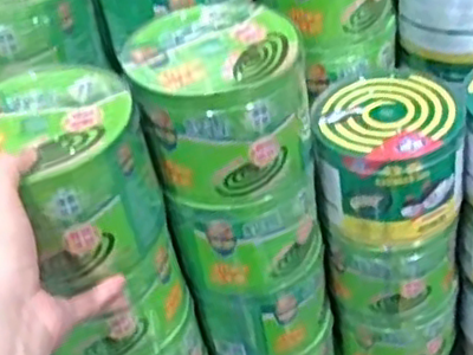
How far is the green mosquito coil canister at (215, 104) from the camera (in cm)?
60.4
